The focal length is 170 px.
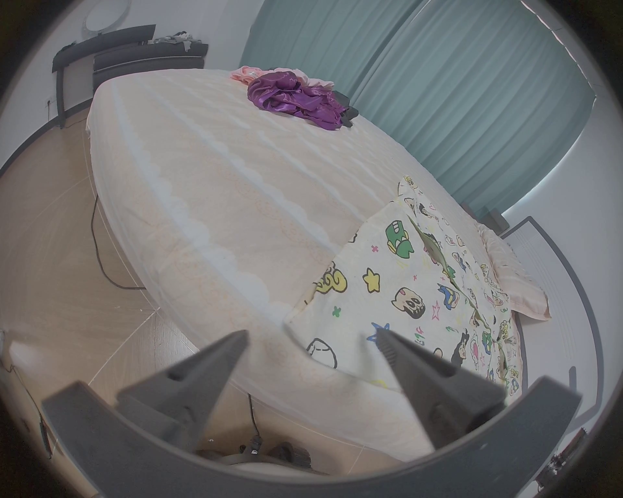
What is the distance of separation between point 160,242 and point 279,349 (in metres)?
0.115

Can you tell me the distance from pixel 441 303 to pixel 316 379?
16.8 cm

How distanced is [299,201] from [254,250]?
0.241 feet

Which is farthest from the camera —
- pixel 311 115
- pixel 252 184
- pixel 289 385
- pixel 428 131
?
pixel 428 131

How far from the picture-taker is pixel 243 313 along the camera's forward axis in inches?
3.82

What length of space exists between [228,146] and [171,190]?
90 mm

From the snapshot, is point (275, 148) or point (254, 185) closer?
point (254, 185)

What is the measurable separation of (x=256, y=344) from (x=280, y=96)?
0.430 m

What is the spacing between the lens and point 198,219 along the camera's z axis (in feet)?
0.358

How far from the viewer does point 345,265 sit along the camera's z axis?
13.7cm

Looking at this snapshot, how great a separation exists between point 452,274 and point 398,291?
193 millimetres

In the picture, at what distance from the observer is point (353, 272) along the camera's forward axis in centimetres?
13.7

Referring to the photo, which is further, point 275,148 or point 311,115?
point 311,115

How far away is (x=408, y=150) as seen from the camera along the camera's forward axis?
121.0 centimetres

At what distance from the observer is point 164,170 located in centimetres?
11.5

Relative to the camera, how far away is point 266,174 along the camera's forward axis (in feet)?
0.538

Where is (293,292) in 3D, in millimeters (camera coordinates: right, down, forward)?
(-11, 29, 111)

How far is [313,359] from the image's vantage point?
9.8 cm

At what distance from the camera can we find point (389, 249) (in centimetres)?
16.8

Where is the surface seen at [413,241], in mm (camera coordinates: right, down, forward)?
(138, -11, 204)

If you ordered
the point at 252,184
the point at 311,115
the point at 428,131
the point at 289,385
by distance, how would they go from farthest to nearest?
the point at 428,131, the point at 311,115, the point at 252,184, the point at 289,385

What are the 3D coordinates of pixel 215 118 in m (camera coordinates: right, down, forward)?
(-0.141, -0.194, 0.189)
